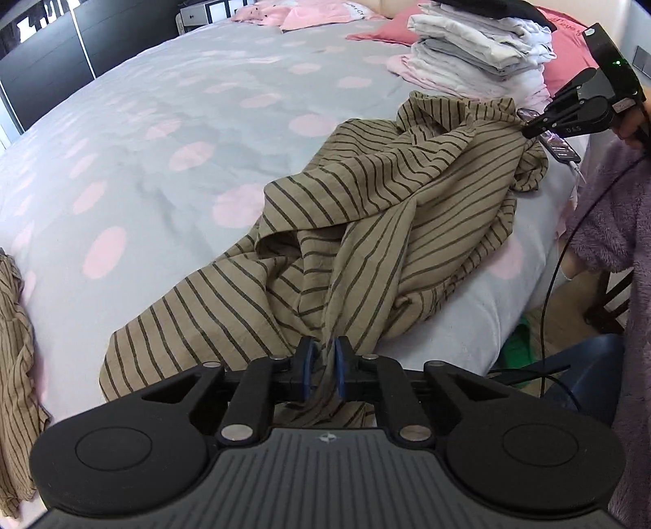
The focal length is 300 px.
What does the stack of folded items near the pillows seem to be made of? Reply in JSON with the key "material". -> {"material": "fabric"}
At what distance from the camera does the phone @ (560, 149) appear (mm)? -> Around 369 mm.
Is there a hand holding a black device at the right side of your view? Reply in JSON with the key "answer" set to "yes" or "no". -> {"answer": "yes"}
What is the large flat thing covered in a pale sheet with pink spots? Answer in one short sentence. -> It is a bed.
What is the distance between the brown striped garment @ (366, 228) and the bed @ (154, 134), measured point to point (mm)? -> Around 439 mm, point to point.
